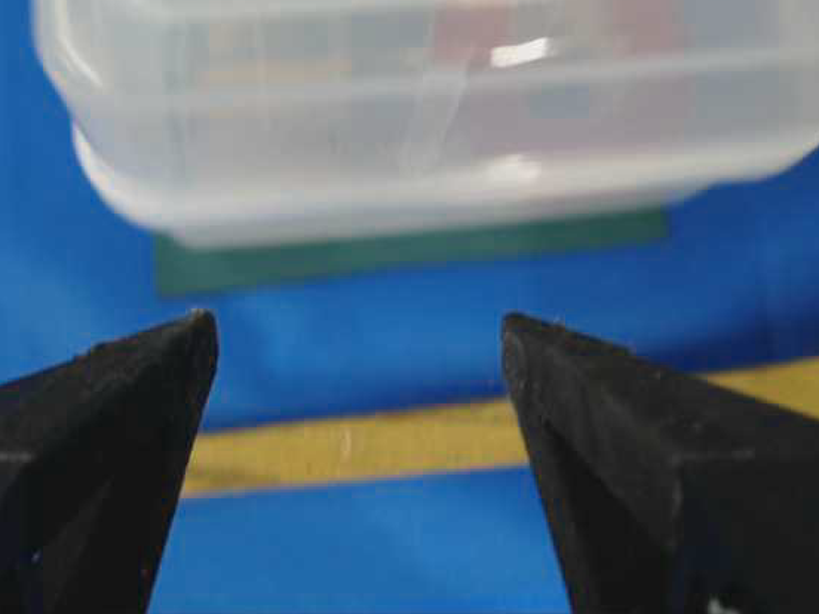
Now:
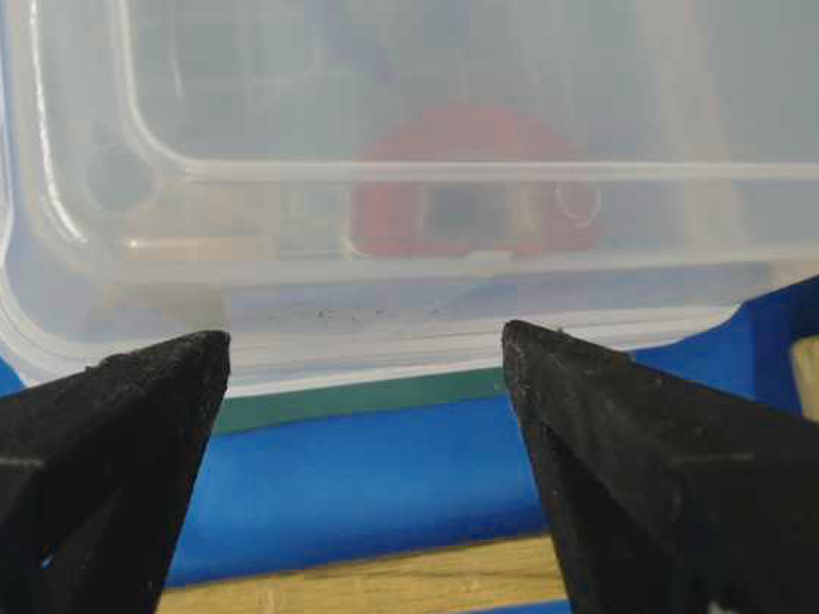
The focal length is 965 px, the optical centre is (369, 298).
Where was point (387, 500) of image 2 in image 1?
[468, 346]
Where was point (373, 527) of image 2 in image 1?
[452, 373]
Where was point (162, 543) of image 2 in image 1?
on the gripper
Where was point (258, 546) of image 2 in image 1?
[334, 390]
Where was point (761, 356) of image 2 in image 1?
out of view
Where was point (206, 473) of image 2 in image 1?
[280, 316]
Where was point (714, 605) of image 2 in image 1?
on the gripper
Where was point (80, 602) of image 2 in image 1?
on the gripper
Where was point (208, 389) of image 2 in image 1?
on the gripper
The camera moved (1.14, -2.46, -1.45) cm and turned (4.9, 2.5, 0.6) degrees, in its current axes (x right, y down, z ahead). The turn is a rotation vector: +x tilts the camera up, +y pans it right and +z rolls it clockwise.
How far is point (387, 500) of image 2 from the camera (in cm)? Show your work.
In image 1: (468, 346)
Lens distortion: small
With the camera's turn undone = (468, 346) rotated by (-4.9, -2.5, -0.6) degrees = (427, 428)
Shift in y = 428 - 500 = -72 px
Pixels from centre = 428 - 298 = 130 px
Depth = (focal length × move down - pixels from centre × move ahead) / shift = (965 × (-2.46) - 130 × (-1.45)) / (-72) = (-2373.9 - (-188.5)) / (-72) = -2185.4 / (-72) = 30.4 cm
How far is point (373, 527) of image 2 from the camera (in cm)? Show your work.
In image 1: (452, 373)
Lens distortion: small
With the camera's turn undone = (452, 373) rotated by (-4.9, -2.5, -0.6) degrees = (412, 456)
Shift in y = 456 - 527 = -71 px
Pixels from centre = 456 - 298 = 158 px
Depth = (focal length × move down - pixels from centre × move ahead) / shift = (965 × (-2.46) - 158 × (-1.45)) / (-71) = (-2373.9 - (-229.1)) / (-71) = -2144.8 / (-71) = 30.2 cm
